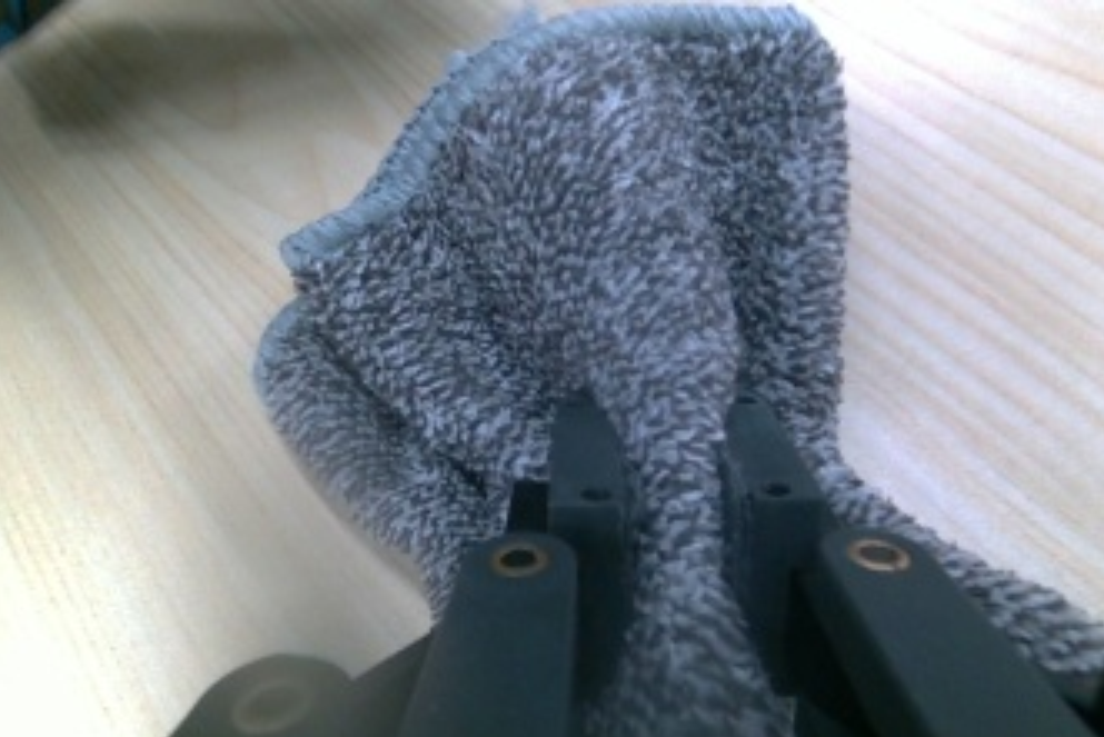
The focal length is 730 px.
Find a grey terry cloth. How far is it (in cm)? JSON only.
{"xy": [585, 241], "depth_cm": 9.3}
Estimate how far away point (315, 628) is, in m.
0.118
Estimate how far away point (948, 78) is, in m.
0.152
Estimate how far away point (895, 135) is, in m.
0.147
